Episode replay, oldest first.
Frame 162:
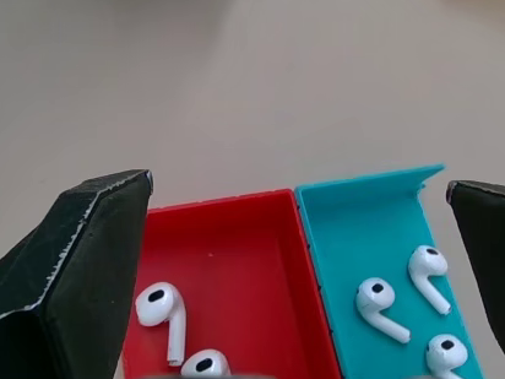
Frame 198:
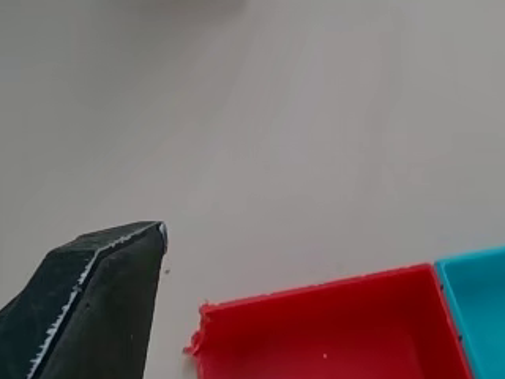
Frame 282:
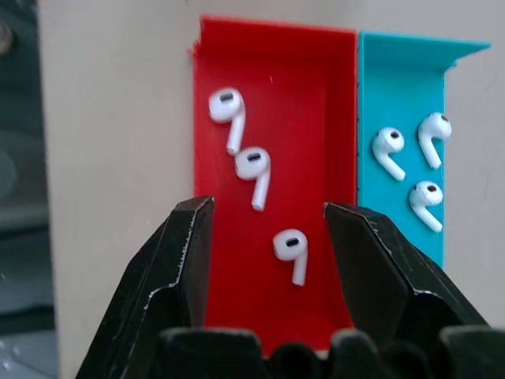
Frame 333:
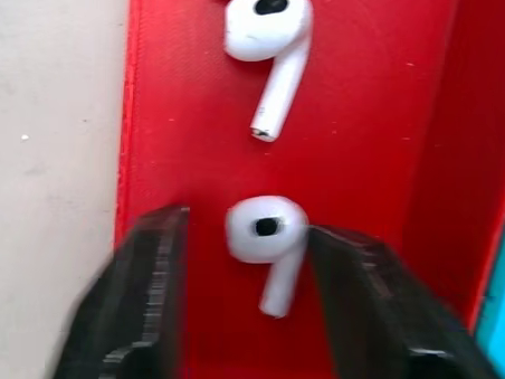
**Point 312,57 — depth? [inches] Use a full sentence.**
In this image, the depth of point 312,57 is roughly 4.1 inches.

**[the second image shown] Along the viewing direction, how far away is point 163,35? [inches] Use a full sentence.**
Measured from the camera, point 163,35 is 10.5 inches away.

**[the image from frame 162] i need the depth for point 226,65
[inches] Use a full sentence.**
Looking through the camera, point 226,65 is about 9.8 inches away.

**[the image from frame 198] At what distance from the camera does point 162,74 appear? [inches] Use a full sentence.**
The camera is separated from point 162,74 by 10.0 inches.

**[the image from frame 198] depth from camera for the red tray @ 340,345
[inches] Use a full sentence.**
The red tray @ 340,345 lies at roughly 7.8 inches from the camera.

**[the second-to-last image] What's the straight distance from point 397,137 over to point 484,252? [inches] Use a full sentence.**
Point 397,137 and point 484,252 sit about 3.7 inches from each other.

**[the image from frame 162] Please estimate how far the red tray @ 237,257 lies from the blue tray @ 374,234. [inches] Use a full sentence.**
The blue tray @ 374,234 lies at a distance from the red tray @ 237,257 of about 2.5 inches.

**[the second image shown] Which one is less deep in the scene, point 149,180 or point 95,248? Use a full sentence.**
For point 149,180 versus point 95,248, closer to the camera is point 95,248.

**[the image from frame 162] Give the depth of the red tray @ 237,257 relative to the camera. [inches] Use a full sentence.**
The depth of the red tray @ 237,257 is 8.2 inches.

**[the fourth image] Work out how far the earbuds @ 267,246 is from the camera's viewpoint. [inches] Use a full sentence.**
The depth at the earbuds @ 267,246 is 4.0 inches.

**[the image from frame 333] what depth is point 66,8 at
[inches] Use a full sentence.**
The camera's distance to point 66,8 comes out to 3.9 inches.

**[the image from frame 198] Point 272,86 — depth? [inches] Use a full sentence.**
Relative to the camera, point 272,86 sits at a depth of 10.1 inches.

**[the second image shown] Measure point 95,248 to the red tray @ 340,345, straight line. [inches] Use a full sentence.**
Measured point to point, point 95,248 and the red tray @ 340,345 are 5.3 inches apart.

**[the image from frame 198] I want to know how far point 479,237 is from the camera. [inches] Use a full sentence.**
The camera is separated from point 479,237 by 8.9 inches.

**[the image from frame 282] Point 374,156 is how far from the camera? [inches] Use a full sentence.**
Measured from the camera, point 374,156 is 7.0 inches away.

